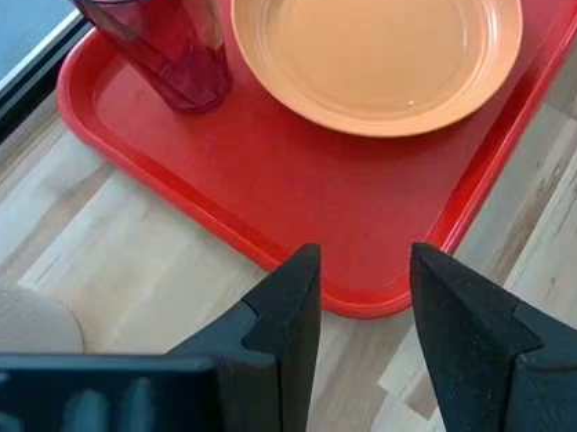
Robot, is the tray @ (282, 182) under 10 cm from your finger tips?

no

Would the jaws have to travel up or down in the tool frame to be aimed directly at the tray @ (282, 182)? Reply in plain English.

In the tool frame, the vertical direction toward the tray @ (282, 182) is down.

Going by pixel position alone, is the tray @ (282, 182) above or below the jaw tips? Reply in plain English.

In the photo, the tray @ (282, 182) is above the jaw tips.

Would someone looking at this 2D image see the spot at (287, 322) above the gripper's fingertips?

No.

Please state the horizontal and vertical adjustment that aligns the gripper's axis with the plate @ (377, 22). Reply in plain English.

It's 3.2 cm right and 5.8 cm up in the gripper's frame.

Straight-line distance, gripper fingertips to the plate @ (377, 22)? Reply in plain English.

Looks like 35.0 cm.

